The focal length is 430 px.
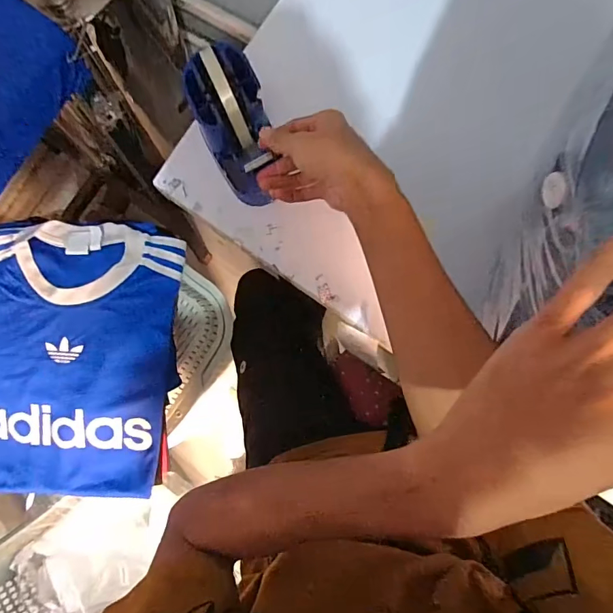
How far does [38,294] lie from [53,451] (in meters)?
0.208

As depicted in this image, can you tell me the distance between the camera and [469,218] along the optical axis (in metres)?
0.483

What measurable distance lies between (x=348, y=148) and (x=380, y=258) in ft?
0.313

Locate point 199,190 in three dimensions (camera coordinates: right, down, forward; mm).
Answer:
(-140, -139, 543)

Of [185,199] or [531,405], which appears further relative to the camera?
[185,199]

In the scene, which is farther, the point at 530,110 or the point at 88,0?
the point at 88,0

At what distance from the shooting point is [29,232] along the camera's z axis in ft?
1.752

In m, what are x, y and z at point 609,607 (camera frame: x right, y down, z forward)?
(0.153, 0.157, 0.226)

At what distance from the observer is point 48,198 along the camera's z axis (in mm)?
1322

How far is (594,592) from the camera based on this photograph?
23.3cm

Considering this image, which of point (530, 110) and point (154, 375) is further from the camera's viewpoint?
point (154, 375)

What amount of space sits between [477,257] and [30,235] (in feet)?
1.773

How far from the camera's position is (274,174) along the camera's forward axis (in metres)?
0.462

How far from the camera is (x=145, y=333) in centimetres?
54.0

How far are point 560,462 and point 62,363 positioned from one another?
529mm

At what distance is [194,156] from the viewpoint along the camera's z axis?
21.59 inches

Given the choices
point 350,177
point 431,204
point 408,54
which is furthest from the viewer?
point 408,54

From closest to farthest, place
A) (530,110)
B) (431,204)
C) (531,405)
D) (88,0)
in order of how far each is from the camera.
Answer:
1. (531,405)
2. (530,110)
3. (431,204)
4. (88,0)

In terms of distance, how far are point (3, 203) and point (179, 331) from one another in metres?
1.032

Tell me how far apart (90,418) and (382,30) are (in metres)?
0.609

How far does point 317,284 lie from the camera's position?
515 millimetres

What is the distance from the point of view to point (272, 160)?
0.466 meters

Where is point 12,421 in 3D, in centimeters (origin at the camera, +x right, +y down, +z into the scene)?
(-38.8, 15.1, 49.5)
